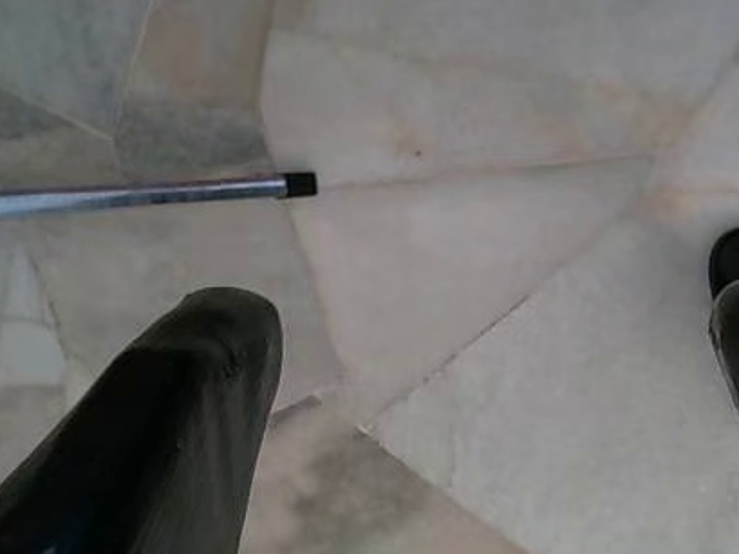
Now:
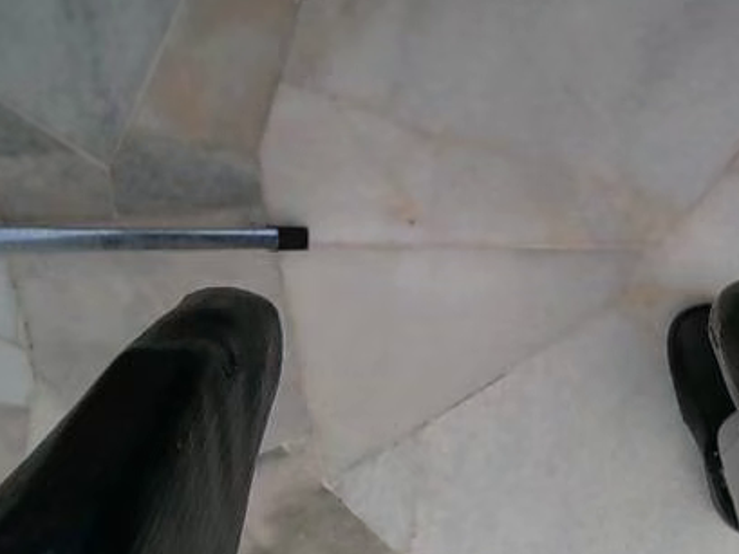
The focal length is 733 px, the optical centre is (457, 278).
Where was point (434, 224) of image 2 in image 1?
[441, 153]
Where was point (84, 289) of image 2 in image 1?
[102, 262]
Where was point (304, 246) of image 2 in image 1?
[313, 191]
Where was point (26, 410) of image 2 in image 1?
[61, 388]
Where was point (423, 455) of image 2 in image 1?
[455, 388]
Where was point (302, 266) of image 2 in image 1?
[313, 211]
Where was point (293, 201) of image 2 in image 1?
[298, 147]
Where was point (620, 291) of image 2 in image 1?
[637, 198]
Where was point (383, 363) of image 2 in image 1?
[405, 300]
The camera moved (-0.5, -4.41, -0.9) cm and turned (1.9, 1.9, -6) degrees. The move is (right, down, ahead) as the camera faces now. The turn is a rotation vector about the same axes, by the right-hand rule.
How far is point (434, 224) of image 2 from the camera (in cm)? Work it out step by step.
Same point in image 1: (441, 153)
Lens distortion: small
Corrected for the turn = (441, 153) rotated by (-1.9, -1.9, 6) degrees = (429, 175)
Shift in y = 175 - 224 = -49 px
Pixels from centre = 175 - 278 = -103 px
Depth = (focal length · move down - pixels from centre · move ahead) / shift = (733 · (-4.41) - (-103) · (-0.9)) / (-49) = (-3232.53 - 92.7) / (-49) = -3325.23 / (-49) = 67.9 cm
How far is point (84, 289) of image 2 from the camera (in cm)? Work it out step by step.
Same point in image 1: (102, 262)
Lens distortion: small
Corrected for the turn = (102, 262) rotated by (-1.9, -1.9, 6) degrees = (74, 247)
Shift in y = 247 - 289 = -42 px
Pixels from centre = 247 - 278 = -31 px
Depth = (focal length · move down - pixels from centre · move ahead) / shift = (733 · (-4.41) - (-31) · (-0.9)) / (-42) = (-3232.53 - 27.9) / (-42) = -3260.43 / (-42) = 77.6 cm
